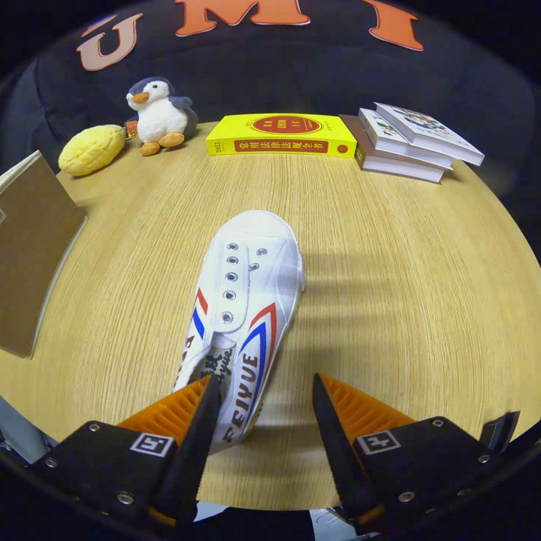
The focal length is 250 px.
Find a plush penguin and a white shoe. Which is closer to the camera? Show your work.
Plush penguin: pixel (159, 112), depth ≈ 35.3 cm
White shoe: pixel (245, 300), depth ≈ 17.3 cm
Depths: 17.3 < 35.3
Closer to the camera: white shoe
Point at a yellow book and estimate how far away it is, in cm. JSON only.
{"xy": [281, 135], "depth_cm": 34.2}
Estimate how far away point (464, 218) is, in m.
0.274
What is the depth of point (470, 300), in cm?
20.2
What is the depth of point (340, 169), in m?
0.334
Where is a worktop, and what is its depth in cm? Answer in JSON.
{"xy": [415, 300], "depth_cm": 21.0}
